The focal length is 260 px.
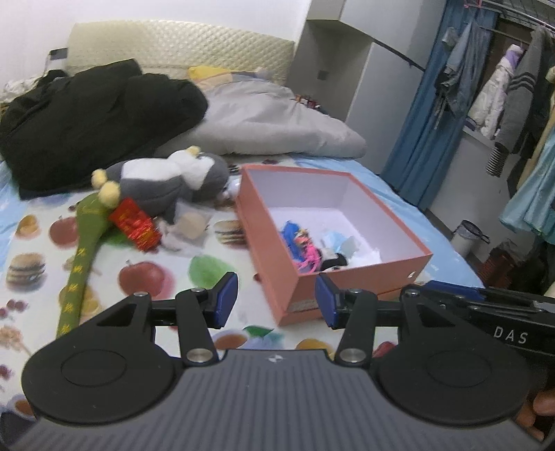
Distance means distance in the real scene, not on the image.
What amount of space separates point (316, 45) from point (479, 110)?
4.716 ft

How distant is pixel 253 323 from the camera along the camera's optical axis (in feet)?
1.25

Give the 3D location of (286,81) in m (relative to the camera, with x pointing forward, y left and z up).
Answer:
(2.008, -0.078, 1.171)

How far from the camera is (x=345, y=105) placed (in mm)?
1968

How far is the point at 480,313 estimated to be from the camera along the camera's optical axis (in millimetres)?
102

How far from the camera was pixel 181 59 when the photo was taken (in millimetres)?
1579

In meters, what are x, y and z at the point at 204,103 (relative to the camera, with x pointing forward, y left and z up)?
(0.688, 0.214, 0.335)

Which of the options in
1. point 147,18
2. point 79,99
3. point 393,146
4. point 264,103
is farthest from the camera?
point 393,146

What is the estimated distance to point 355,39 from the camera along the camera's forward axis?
1.72 meters

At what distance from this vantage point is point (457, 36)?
1.26m

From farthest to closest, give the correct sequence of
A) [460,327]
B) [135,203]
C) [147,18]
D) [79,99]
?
[147,18] → [79,99] → [135,203] → [460,327]

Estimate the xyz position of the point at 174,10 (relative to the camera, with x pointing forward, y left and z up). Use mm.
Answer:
(1356, 761, 1540)

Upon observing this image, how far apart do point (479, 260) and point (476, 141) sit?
104.9cm

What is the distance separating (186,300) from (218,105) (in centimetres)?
101.9

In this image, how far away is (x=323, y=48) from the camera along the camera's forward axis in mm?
1921

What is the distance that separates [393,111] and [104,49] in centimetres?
248.1

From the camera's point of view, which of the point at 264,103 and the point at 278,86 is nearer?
the point at 264,103

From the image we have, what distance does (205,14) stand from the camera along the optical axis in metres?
1.46

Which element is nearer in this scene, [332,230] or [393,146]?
[332,230]

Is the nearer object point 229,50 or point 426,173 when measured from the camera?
point 229,50

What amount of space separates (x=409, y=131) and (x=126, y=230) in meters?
2.55

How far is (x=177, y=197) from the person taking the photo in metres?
0.52

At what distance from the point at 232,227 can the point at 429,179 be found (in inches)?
85.88
